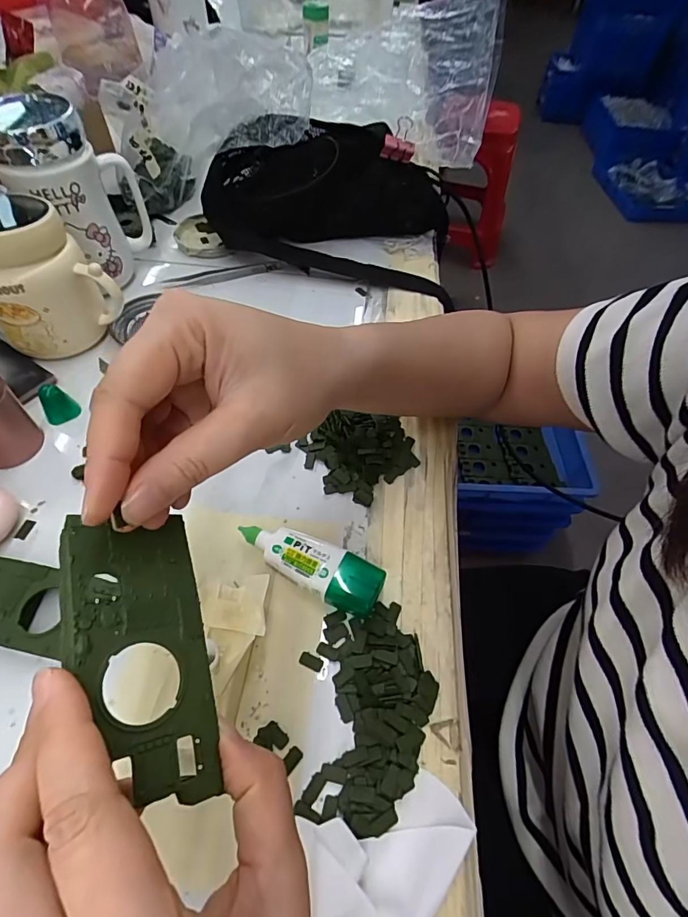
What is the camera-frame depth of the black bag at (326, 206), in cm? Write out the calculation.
Opposite edges: (212, 161), (447, 227)
Real size parallel to the image plane ≈ 25.5 cm
Apparent size = √((447 − 212)² + (227 − 161)²) = 244 px
Focal length ≈ 440 px
Distance = focal length × real size ÷ apparent size = 440 × 25.5 ÷ 244 = 46.0 cm
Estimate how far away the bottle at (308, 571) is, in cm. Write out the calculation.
Opposite edges: (239, 526), (376, 603)
Real size parallel to the image plane ≈ 10.1 cm
Apparent size = √((376 − 239)² + (603 − 526)²) = 157 px
Distance = focal length × real size ÷ apparent size = 440 × 10.1 ÷ 157 = 28.3 cm
